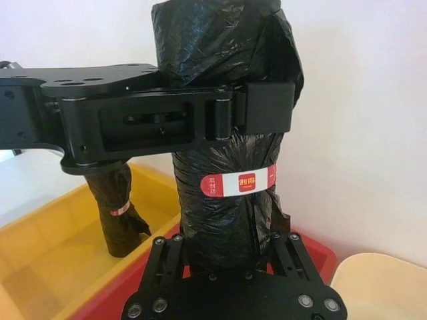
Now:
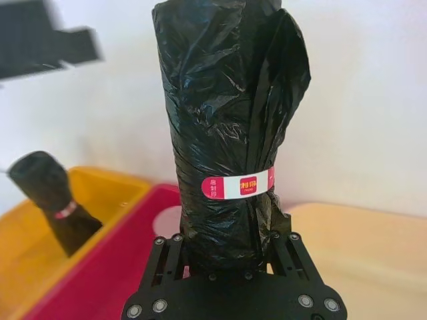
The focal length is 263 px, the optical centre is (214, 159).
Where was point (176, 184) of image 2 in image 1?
hidden
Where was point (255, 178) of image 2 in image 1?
moved
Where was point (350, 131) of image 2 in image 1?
out of view
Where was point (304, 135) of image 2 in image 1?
[389, 183]
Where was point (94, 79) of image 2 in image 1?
hidden
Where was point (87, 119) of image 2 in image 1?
hidden
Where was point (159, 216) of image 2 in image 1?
hidden
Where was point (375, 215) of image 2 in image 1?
out of view
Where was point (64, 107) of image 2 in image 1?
hidden
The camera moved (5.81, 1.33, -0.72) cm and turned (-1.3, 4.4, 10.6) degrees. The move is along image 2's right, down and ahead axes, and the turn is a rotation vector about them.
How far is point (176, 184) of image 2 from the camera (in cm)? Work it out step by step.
In image 1: hidden, so can't triangulate
Depth by eye ≈ 39.6 cm
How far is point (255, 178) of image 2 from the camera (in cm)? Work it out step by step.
In image 1: it moved, so can't triangulate
Depth by eye ≈ 11.0 cm
